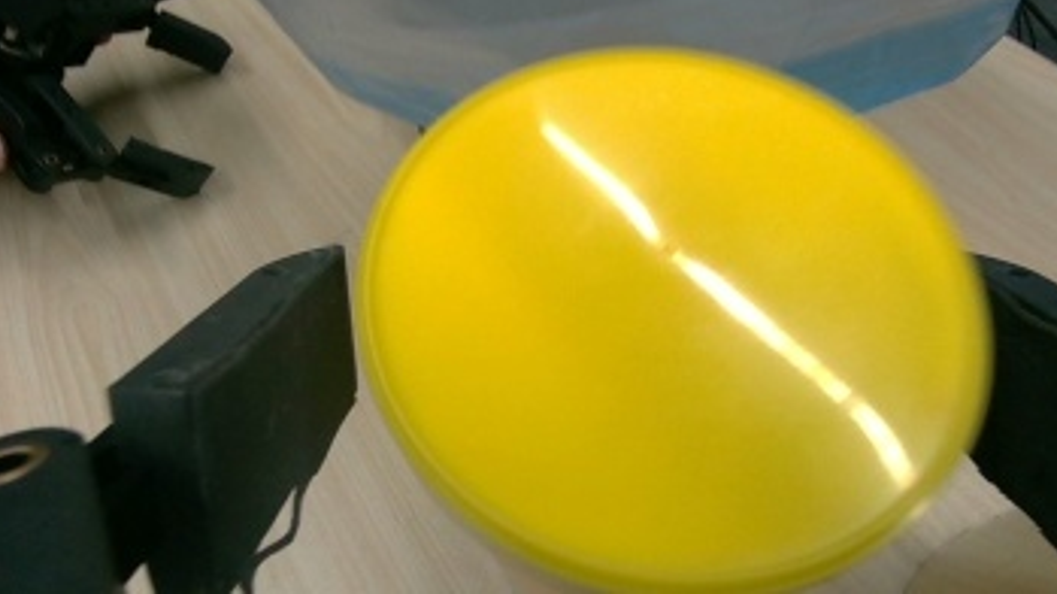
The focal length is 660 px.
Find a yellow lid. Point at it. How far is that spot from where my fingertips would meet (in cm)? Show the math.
Where the fingertips would meet: at (623, 268), depth ≈ 11.2 cm
Yellow lid: at (676, 359), depth ≈ 7.0 cm
Forward = object depth - fingertip depth = 7.0 - 11.2 = -4.2 cm
Right of the fingertips ≈ 0.2 cm
Down from the fingertips ≈ 0.7 cm
Straight-line distance = sqrt(forward^2 + right^2 + down^2) = sqrt((-4.2)^2 + 0.2^2 + 0.7^2) = 4.3 cm
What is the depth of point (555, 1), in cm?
13.7
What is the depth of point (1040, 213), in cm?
34.1
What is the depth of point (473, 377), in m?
0.07
